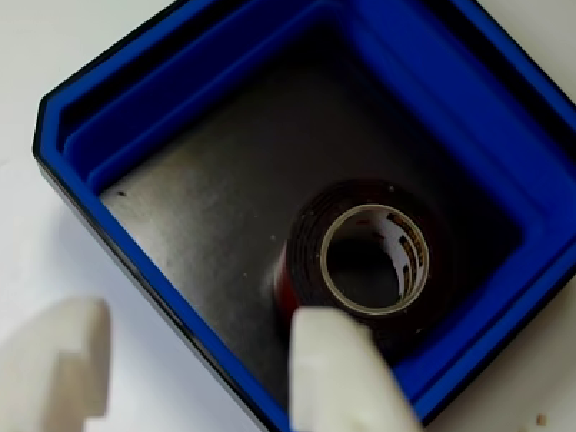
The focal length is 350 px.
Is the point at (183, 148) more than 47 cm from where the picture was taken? No
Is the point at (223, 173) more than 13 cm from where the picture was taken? Yes
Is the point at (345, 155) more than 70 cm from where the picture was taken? No
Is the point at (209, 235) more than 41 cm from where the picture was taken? No
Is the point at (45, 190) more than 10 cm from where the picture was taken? Yes
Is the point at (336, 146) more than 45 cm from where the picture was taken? No
